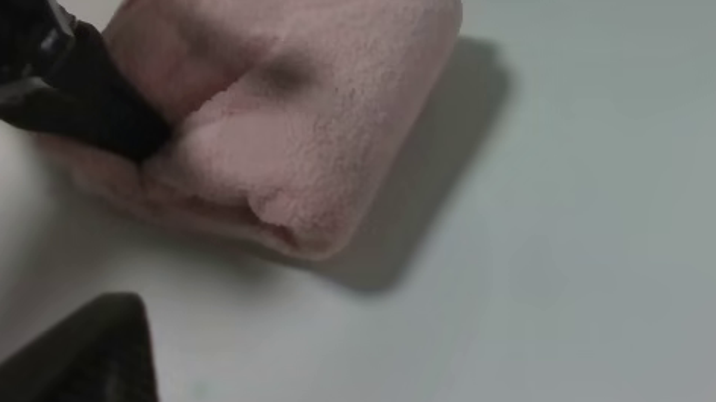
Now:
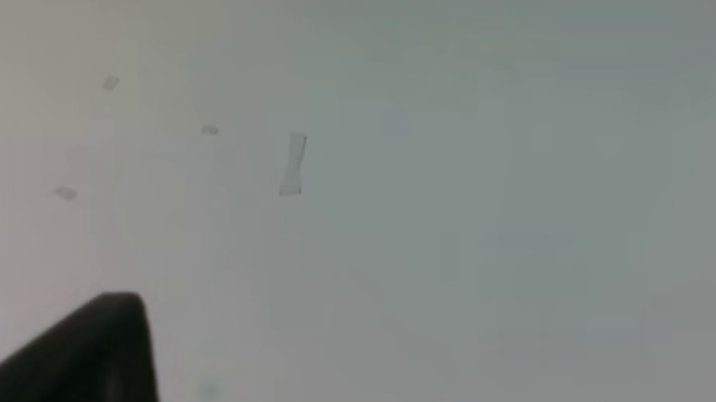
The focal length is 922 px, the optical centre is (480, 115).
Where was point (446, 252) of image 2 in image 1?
[444, 253]
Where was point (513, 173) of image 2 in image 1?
[510, 174]
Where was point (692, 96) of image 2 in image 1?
[689, 96]
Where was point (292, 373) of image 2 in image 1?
[288, 376]
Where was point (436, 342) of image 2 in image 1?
[433, 344]
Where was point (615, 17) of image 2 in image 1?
[611, 16]
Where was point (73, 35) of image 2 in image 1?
hidden
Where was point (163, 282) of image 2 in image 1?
[158, 285]
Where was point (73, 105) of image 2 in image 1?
hidden
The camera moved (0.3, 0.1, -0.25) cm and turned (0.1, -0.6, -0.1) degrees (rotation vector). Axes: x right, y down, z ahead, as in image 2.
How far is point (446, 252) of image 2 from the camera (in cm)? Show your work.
Match in image 1: (444, 253)
Lens distortion: small
Corrected for the turn = (444, 253) rotated by (-0.1, 0.6, 0.1) degrees = (453, 255)
Shift in x = 453 - 446 = 7 px, too small to triangulate
Estimated depth ≈ 43.6 cm
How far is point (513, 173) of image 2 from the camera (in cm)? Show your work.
Match in image 1: (510, 174)
Lens distortion: small
Corrected for the turn = (510, 174) rotated by (-0.1, 0.6, 0.1) degrees = (520, 176)
Shift in x = 520 - 513 = 7 px, too small to triangulate
Estimated depth ≈ 47.1 cm
